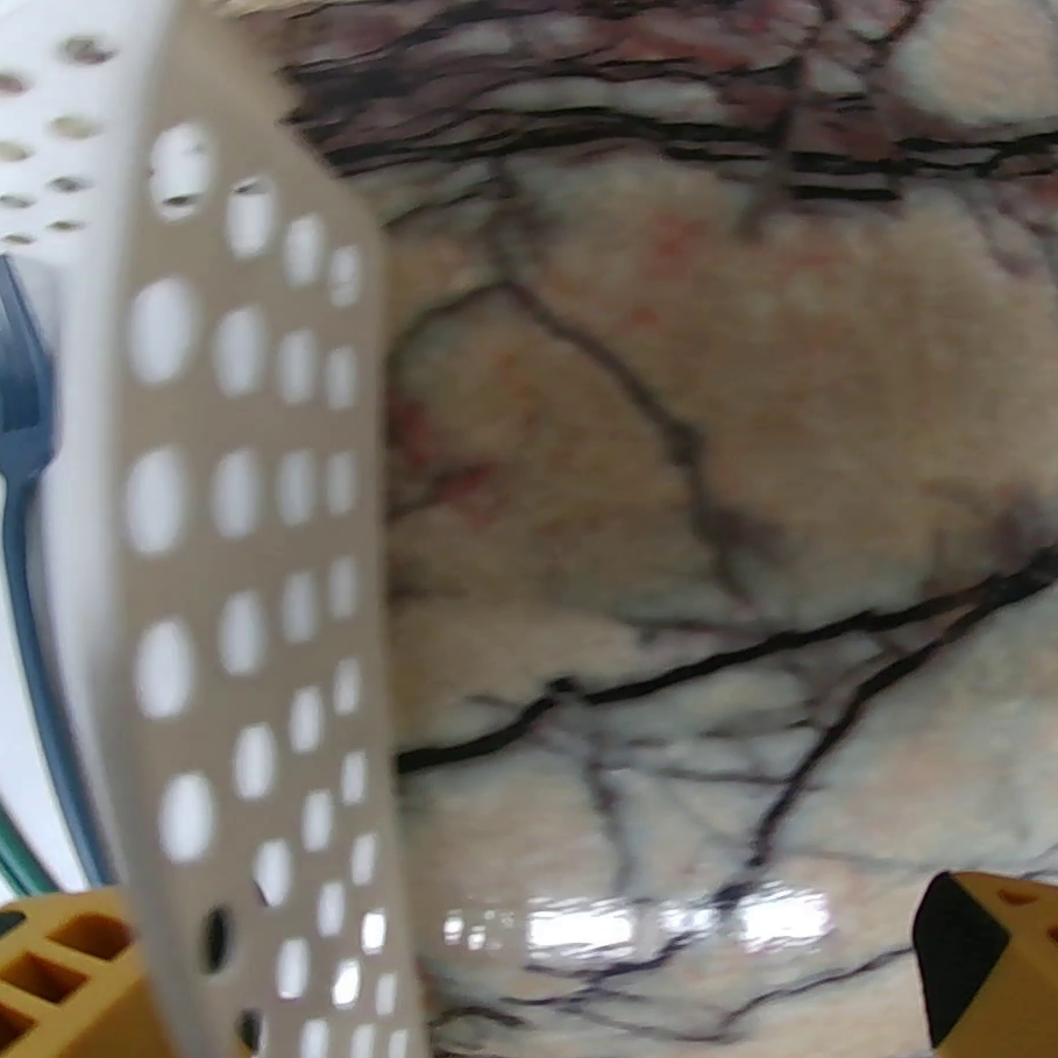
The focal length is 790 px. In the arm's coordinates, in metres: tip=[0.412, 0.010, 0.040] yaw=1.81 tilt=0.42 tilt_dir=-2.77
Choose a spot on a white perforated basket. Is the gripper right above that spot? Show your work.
White perforated basket: pixel (76, 34)
Going straight down, the gripper lands at: (628, 764)
Gap right in the picture: about -0.056 m
Gap up in the picture: about 0.099 m
Picture right, in the arm's axes = (cos(yaw), sin(yaw)) = (cos(1.81), sin(1.81)) = (-0.237, 0.972)
Picture up, in the arm's axes = (-sin(yaw), cos(yaw)) = (-0.972, -0.237)
Move = gap right * picture right + gap up * picture up = -0.056 * (-0.237, 0.972) + 0.099 * (-0.972, -0.237) = (-0.083, -0.078) m
Goal = tip + move = (0.412, 0.010) + (-0.083, -0.078) = (0.329, -0.068) m
Length of the move = sqrt((-0.083)^2 + (-0.078)^2) = 0.114 m
Lined up (within 0.02 m)? 0.114 >= 0.02, so no
